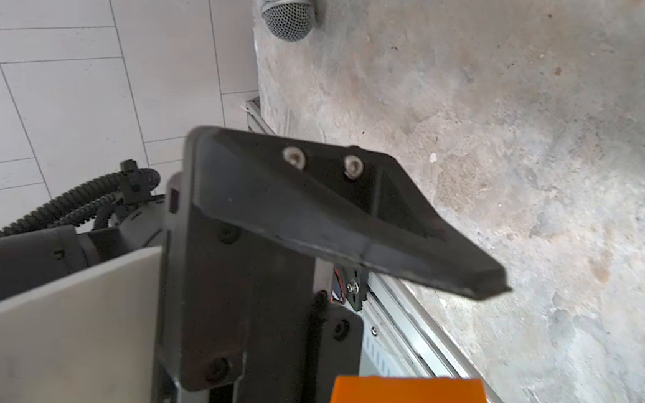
> Pixel (246, 159) is how far from the camera?
~12.1 centimetres
> Pixel (451, 190) is how far from the camera?
~28.8 centimetres
> Say the depth of pixel (416, 154).
~31.9 centimetres
> Report the depth value at pixel (527, 86).
~20.7 centimetres
